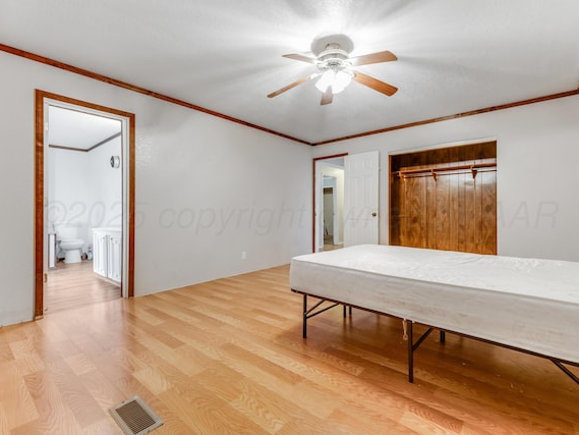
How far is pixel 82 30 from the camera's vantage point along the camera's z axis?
7.75 ft

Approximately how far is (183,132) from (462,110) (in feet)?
13.6

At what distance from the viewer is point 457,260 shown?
2.21 meters

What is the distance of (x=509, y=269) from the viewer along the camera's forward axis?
181 centimetres

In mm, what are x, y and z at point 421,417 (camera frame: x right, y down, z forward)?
(703, 1057, 1409)

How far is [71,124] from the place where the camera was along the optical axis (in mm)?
4922

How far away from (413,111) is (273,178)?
2.68 m

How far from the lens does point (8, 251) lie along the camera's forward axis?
8.75ft

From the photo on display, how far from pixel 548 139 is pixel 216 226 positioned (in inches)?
190

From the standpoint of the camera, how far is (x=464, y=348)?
6.95 feet

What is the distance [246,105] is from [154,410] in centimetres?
365

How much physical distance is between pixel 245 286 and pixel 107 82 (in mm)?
3083

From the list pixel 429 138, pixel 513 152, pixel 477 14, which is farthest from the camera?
pixel 429 138

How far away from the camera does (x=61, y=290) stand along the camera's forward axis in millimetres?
3826

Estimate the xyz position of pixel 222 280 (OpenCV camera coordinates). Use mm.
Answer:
(-1059, 1003, 4331)

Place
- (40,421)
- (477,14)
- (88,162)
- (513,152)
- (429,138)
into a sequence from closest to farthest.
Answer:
(40,421) < (477,14) < (513,152) < (429,138) < (88,162)

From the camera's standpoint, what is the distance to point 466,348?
212 cm

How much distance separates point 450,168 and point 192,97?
436 cm

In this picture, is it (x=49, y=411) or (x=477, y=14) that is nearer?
(x=49, y=411)

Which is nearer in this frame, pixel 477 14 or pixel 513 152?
pixel 477 14

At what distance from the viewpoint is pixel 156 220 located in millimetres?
3711

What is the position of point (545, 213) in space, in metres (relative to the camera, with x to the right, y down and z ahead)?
(3.41, -0.05, 3.48)

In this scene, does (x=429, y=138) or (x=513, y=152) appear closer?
(x=513, y=152)
